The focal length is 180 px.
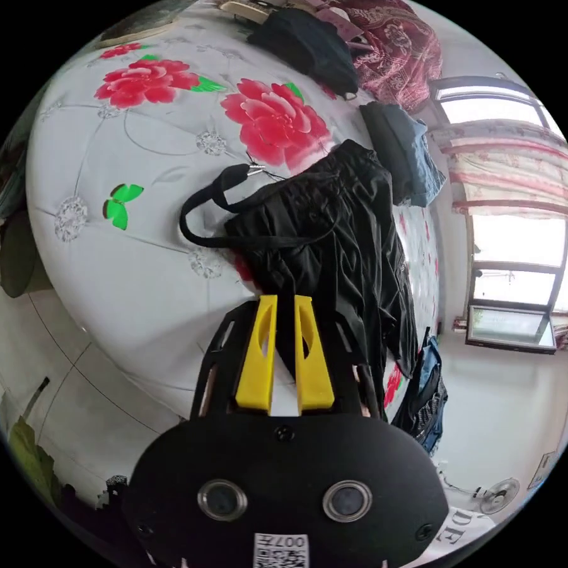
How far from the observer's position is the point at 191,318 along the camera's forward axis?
0.434 ft

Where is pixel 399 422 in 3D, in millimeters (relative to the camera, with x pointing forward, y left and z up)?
(652, -632, -744)

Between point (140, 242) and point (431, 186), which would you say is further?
point (431, 186)

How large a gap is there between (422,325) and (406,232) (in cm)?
63.8

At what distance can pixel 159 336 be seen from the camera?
114 millimetres

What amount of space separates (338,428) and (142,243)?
6.35 inches

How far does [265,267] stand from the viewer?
173mm

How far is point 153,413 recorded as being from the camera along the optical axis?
10.1 cm

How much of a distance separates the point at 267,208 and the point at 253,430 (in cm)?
18.3

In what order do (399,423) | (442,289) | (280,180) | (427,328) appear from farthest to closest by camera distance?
(442,289) → (427,328) → (399,423) → (280,180)

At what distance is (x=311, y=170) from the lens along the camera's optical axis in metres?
0.23

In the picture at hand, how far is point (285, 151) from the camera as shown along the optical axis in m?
0.20

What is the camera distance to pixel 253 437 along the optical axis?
0.04m

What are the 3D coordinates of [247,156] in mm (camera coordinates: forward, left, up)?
(169, 42, 144)

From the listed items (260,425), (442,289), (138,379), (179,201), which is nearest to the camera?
(260,425)

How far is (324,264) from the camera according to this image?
0.20m

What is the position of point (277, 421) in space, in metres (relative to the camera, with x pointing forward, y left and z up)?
(0.046, 0.002, -0.044)

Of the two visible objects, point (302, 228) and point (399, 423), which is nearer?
point (302, 228)

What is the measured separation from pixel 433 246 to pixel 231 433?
5.731 ft

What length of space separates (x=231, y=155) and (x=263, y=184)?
49 millimetres

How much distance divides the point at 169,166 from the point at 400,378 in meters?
0.90

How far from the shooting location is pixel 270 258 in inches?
6.90

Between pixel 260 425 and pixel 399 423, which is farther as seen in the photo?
pixel 399 423
